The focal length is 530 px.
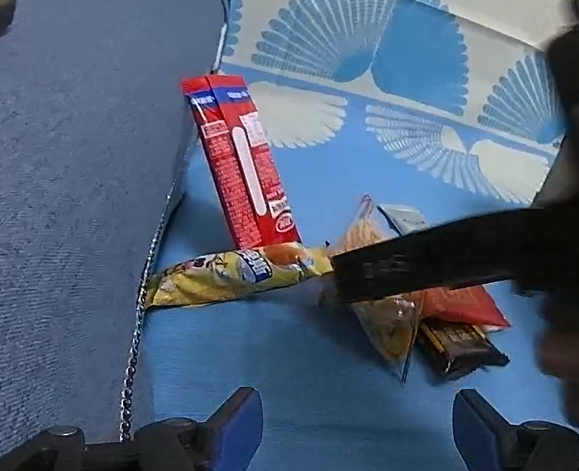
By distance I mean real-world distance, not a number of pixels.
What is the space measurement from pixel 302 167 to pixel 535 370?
0.29 m

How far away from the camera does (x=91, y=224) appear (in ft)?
0.52

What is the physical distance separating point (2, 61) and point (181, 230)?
242 millimetres

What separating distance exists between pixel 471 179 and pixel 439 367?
34.4cm

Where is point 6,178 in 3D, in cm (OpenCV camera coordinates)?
(-7.6, -1.6, 12.5)

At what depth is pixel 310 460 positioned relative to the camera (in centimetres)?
23.7

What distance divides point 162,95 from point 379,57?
42.3 centimetres

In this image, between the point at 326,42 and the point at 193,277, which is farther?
the point at 326,42

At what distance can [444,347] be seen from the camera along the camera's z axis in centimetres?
30.2

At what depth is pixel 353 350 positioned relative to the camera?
0.31 meters

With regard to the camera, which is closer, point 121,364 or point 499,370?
point 121,364

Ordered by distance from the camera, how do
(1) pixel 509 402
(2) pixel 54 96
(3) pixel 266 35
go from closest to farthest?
(2) pixel 54 96, (1) pixel 509 402, (3) pixel 266 35

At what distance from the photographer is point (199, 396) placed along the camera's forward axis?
10.18 inches

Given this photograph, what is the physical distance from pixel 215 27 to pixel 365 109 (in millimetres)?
230

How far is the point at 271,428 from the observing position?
24.9 centimetres

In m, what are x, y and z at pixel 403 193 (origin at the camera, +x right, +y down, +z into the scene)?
(0.113, -0.042, 0.514)

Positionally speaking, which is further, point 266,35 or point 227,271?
point 266,35

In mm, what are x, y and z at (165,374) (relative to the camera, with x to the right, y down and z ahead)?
(-67, 72, 268)

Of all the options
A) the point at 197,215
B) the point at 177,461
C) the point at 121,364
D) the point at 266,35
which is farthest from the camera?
the point at 266,35

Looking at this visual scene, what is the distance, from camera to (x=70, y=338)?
13.2cm

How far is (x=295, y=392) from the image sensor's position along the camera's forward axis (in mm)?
273

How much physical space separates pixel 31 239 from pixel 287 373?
0.19 metres

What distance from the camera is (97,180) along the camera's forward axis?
0.556 feet
